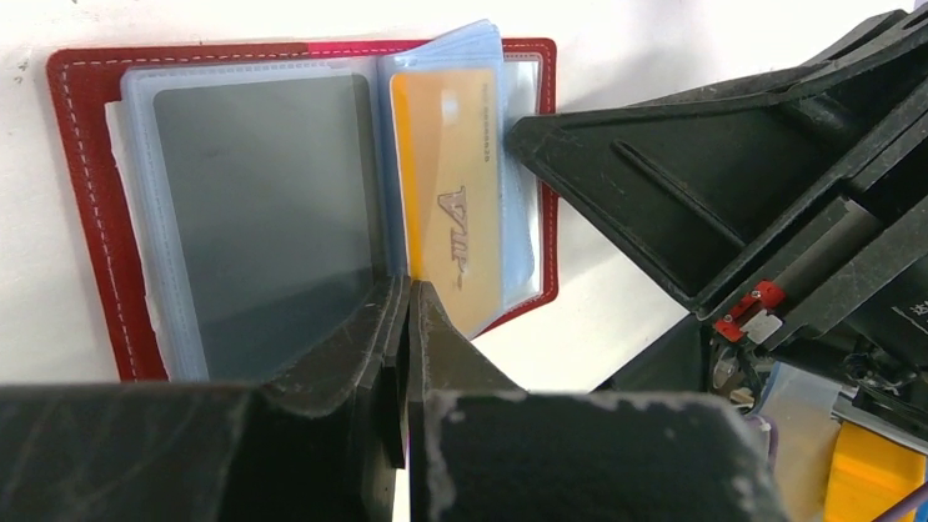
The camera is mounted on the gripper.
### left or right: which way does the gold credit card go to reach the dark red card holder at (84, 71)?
left

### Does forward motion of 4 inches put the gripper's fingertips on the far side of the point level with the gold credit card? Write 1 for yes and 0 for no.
1

